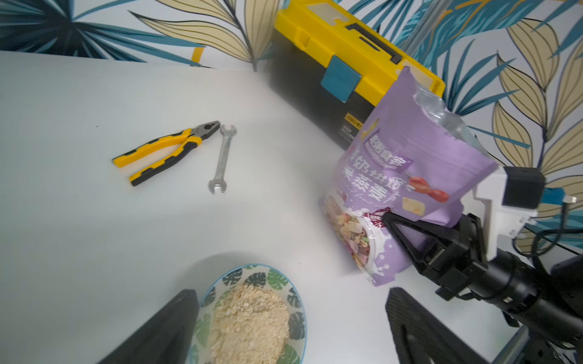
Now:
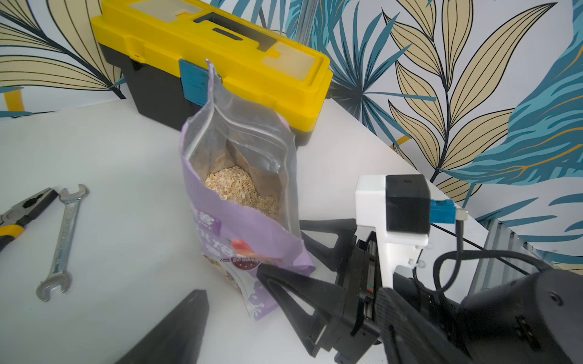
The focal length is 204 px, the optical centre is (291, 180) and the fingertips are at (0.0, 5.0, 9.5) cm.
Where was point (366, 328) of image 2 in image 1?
[473, 267]
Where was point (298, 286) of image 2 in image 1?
[422, 224]
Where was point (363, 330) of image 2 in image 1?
[469, 268]
